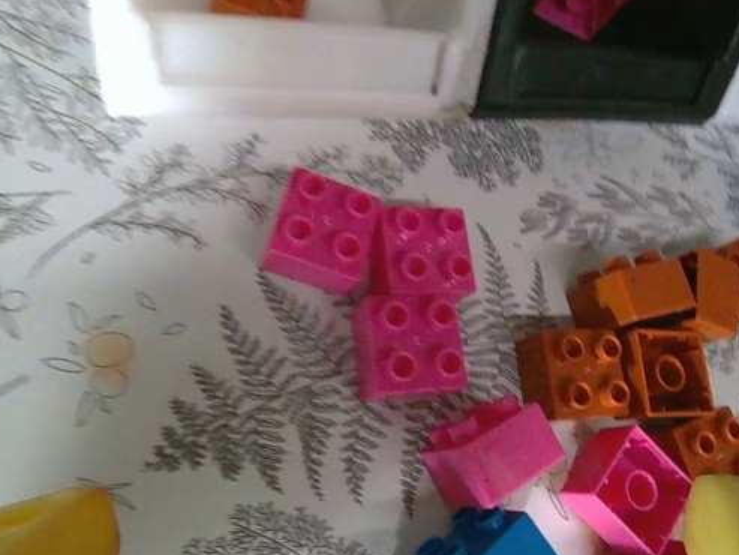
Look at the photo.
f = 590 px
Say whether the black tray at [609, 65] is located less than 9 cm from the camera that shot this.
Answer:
Nope.
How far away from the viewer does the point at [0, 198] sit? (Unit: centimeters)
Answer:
Around 18.2 cm.
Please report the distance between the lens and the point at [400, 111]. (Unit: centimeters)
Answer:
Maybe 20.1 cm.
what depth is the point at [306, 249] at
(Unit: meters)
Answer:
Roughly 0.185 m from the viewpoint.
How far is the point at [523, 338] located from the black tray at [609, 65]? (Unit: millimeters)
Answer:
The distance is about 109 mm.
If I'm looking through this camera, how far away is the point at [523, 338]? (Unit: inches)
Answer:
Approximately 8.7 in.
